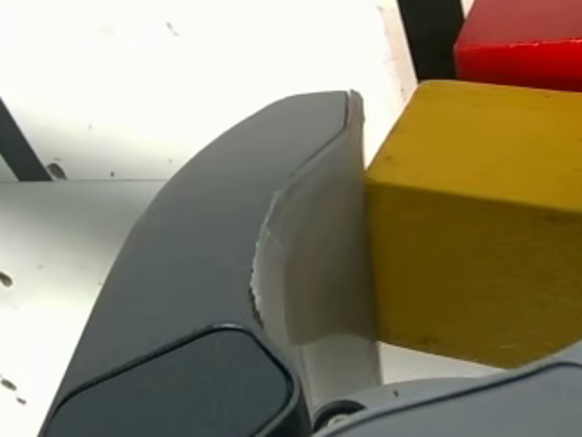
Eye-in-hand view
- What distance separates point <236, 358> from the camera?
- Close to 0.072m.
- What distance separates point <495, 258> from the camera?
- Close to 0.110m.
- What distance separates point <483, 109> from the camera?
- Close to 0.126m.
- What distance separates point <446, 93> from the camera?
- Close to 0.132m.
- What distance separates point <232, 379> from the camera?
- Close to 0.071m.
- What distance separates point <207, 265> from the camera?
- Close to 0.084m.
